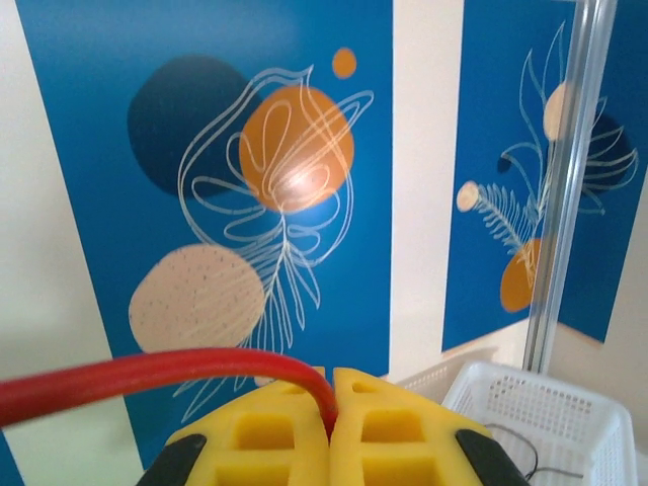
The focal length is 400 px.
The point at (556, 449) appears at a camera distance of 69.5 cm.
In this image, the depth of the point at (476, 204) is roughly 69.9 cm.
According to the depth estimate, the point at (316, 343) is 62.6 cm from the camera.
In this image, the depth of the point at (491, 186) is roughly 70.5 cm.
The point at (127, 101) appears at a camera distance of 41.5 cm.
